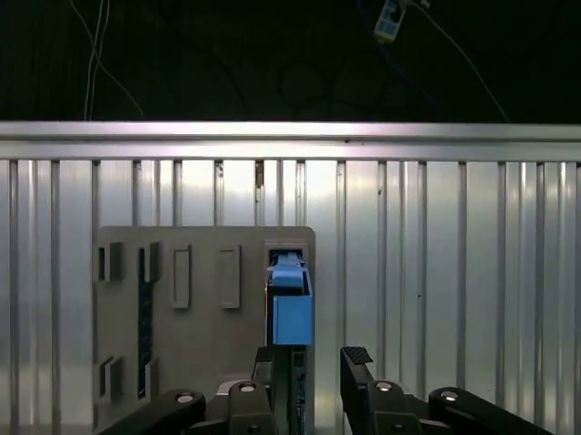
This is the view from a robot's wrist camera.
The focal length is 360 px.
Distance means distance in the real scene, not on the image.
Can you measure pixel x=92, y=280 to pixel x=92, y=110? Round it. Spell it out.
one hundred one centimetres
Would you say pixel x=34, y=233 lies more than 80 centimetres from where the camera is? Yes or no?
no
Is pixel x=471, y=330 located more distant from the camera compared to pixel x=182, y=112? Yes or no?
no
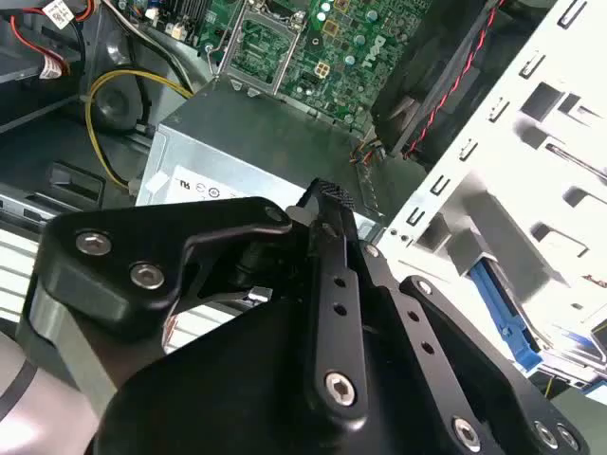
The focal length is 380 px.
Can you measure pixel x=405, y=373 to pixel x=427, y=193? Round it. Spell it out.
fourteen centimetres
Would you say pixel x=162, y=232 lies more than 5.3 centimetres from where the camera is? Yes or no?
yes
Is pixel x=378, y=354 located more distant from the camera compared to pixel x=511, y=349? Yes or no?
no
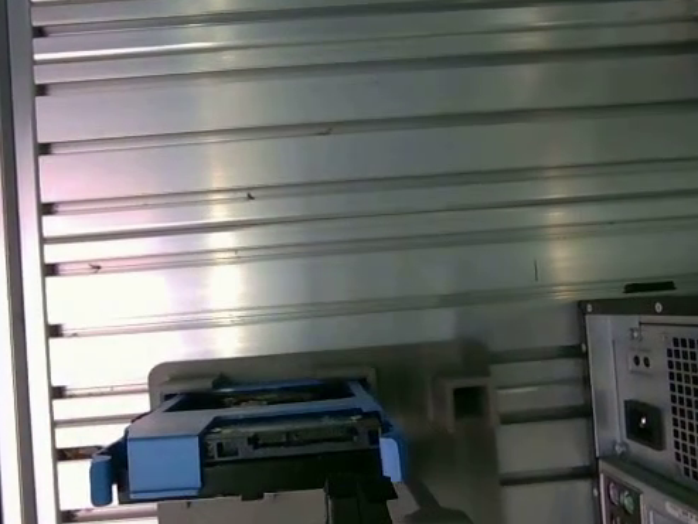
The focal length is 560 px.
Can you measure pixel x=564, y=37 to pixel x=399, y=442? Round it. Spell it out.
thirty-two centimetres
Would you say pixel x=381, y=68 lies more than 30 centimetres from where the camera is? Yes or no?
yes
Is pixel x=680, y=504 located more distant from the camera compared to pixel x=564, y=37? Yes or no?
no
